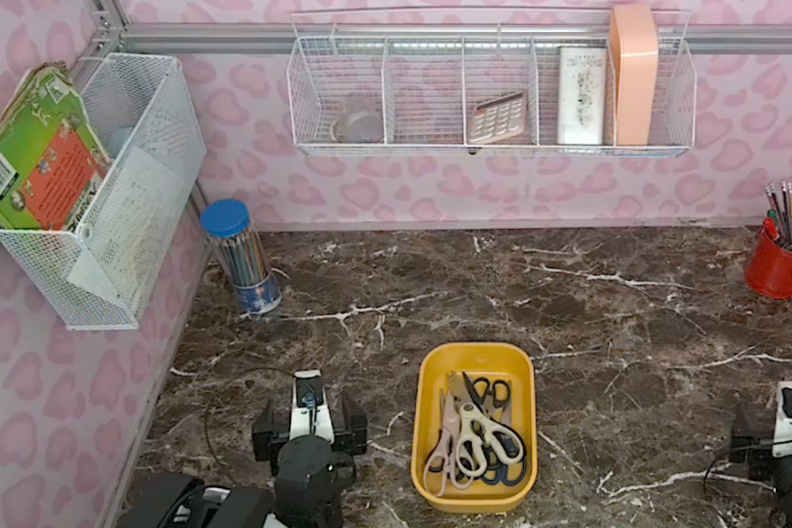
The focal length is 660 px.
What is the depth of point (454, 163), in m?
1.174
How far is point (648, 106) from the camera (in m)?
0.887
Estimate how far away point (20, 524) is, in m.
0.799
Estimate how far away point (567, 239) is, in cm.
121.8
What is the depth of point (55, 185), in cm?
75.7
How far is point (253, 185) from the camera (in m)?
1.213
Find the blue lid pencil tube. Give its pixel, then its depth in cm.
(258, 288), 108.1 cm
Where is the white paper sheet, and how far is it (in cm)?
(124, 244), 83.9 cm
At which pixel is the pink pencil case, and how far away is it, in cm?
(635, 26), 83.6 cm
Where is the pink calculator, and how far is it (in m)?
(497, 118), 0.960 m
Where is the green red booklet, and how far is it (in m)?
(39, 159), 0.730 m
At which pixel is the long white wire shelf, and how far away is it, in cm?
(409, 82), 102.0 cm
